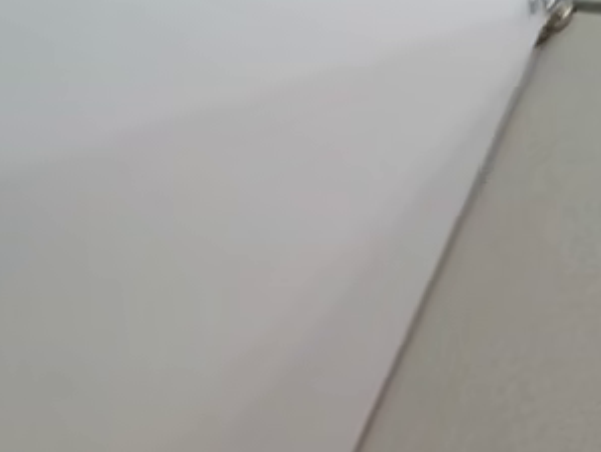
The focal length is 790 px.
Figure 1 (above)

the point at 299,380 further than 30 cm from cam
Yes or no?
yes
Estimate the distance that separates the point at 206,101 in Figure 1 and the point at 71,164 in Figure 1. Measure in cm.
Around 9.3 cm.
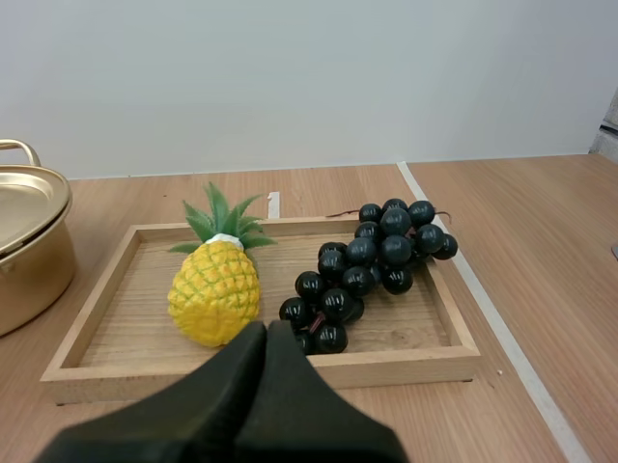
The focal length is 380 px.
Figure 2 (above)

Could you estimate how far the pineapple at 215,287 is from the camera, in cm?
About 22.2 cm from the camera.
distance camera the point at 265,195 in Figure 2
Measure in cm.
I'd say 43.1 cm.
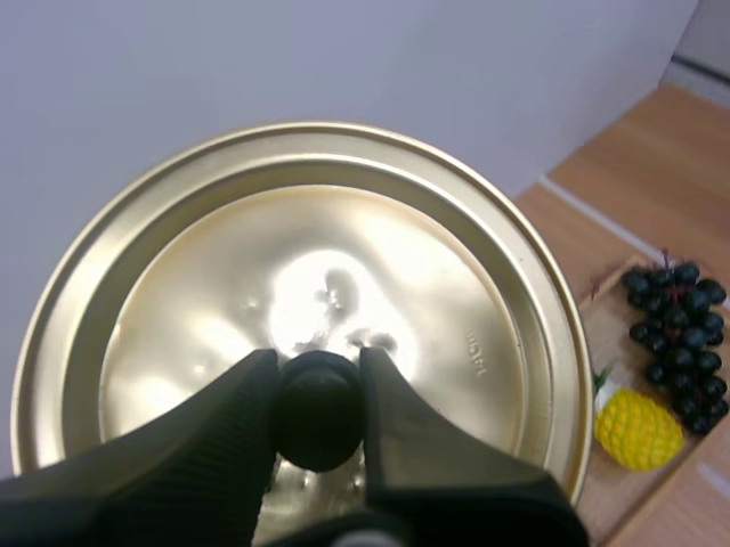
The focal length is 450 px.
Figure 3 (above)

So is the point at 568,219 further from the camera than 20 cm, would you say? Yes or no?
yes
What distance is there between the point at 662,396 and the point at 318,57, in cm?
Straight line: 43.3 cm.
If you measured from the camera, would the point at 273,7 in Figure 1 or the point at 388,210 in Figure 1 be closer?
Pretty sure it's the point at 273,7 in Figure 1.
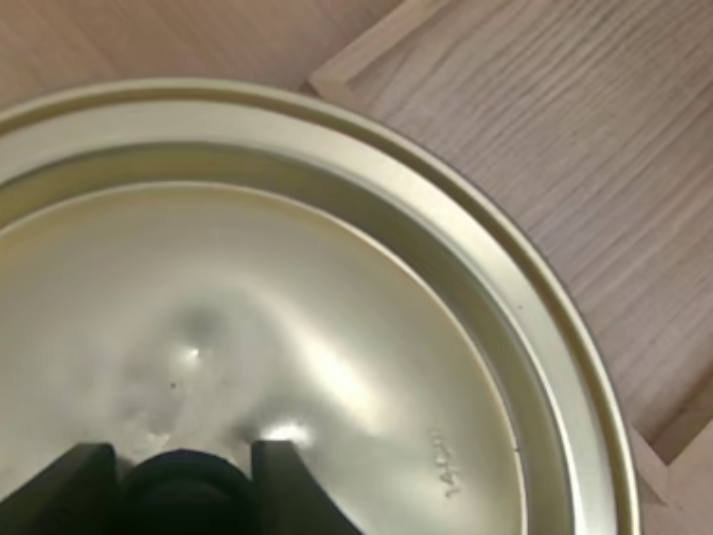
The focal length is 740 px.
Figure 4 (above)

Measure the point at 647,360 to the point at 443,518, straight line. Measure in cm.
Approximately 12.3 cm.
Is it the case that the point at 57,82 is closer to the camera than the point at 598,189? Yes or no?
yes
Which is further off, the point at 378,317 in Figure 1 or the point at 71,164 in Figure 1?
Probably the point at 378,317 in Figure 1.
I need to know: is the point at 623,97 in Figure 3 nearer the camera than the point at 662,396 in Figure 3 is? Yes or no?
no
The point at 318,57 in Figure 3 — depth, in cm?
Roughly 24.8 cm.
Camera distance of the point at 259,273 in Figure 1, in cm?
57.4 cm from the camera.
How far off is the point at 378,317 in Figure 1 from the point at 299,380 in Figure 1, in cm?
Estimated: 8.1 cm.
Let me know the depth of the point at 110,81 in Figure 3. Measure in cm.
Around 18.8 cm.
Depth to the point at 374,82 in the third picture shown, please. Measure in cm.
Close to 28.6 cm.
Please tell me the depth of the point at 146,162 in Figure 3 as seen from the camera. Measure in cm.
The depth is 22.2 cm.
